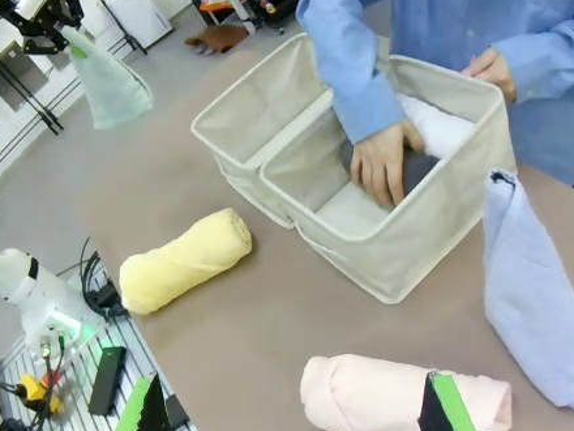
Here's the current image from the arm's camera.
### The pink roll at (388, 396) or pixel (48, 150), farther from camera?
Pixel (48, 150)

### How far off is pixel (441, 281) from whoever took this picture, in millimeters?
582 mm

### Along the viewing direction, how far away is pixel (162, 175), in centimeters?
99.8 cm

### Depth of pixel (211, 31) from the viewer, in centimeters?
356.0 cm

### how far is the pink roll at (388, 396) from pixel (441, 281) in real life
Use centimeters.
19.4 cm

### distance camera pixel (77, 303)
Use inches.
40.5 in

